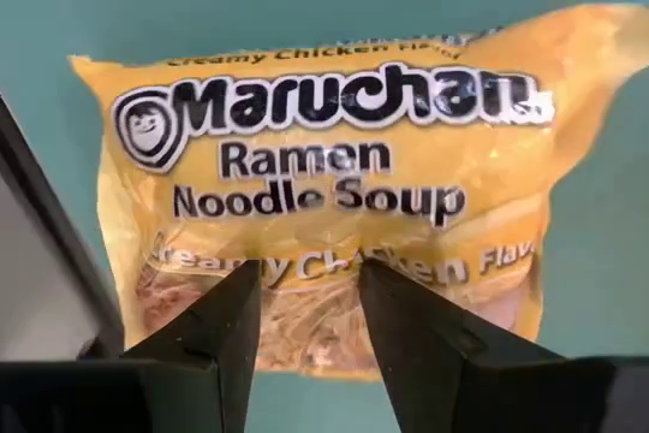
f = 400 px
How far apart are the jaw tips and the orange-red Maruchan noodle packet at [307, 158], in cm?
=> The orange-red Maruchan noodle packet at [307, 158] lies roughly 3.7cm from the fingertips.
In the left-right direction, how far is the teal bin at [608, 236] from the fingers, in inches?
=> The left/right gap between the gripper fingers and the teal bin at [608, 236] measures 3.6in right.
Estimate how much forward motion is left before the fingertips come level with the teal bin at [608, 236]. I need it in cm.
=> Measured along the approach axis, the fingertips are short of the teal bin at [608, 236] by 1.7cm.
